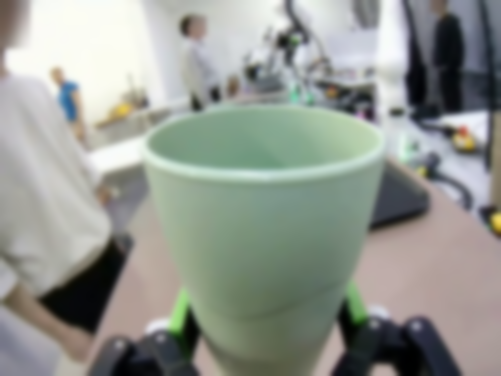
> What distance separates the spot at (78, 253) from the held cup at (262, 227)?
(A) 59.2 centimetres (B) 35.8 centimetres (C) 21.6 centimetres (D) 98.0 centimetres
A
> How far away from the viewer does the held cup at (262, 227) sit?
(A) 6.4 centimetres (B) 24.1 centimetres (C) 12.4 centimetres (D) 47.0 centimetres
A
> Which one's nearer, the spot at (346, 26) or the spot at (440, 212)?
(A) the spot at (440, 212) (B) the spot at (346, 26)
A
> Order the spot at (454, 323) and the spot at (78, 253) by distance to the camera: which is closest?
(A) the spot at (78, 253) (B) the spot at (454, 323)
B
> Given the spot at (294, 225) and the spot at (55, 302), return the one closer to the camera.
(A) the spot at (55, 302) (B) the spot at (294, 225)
B
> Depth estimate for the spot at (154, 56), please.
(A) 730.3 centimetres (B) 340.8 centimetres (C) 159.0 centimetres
B
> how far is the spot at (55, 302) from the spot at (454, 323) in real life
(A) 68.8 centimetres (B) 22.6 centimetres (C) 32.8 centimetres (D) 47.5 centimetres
A
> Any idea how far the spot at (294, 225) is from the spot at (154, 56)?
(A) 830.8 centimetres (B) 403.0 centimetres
B
